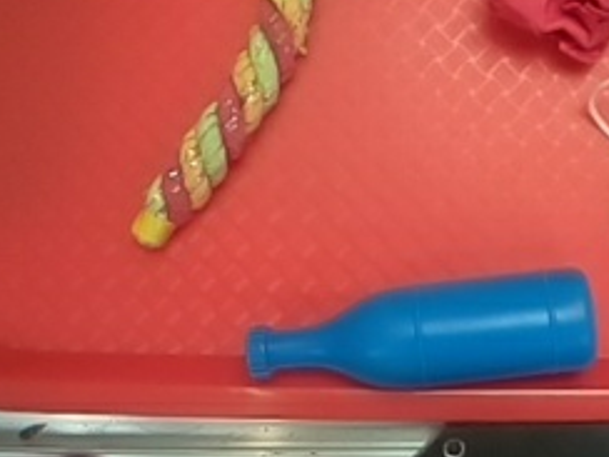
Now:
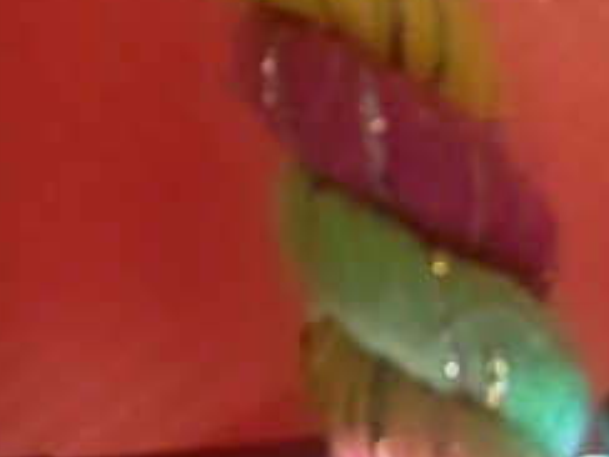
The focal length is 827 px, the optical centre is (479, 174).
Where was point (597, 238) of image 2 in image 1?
out of view
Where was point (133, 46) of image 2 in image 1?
out of view
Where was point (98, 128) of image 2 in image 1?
out of view
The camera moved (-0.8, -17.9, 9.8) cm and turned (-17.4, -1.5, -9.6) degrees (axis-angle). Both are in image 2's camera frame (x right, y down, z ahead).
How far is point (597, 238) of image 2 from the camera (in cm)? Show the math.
Match in image 1: out of view, so can't triangulate
Depth ≈ 15.2 cm
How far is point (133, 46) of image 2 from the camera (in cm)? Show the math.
Match in image 1: out of view, so can't triangulate
Depth ≈ 14.3 cm
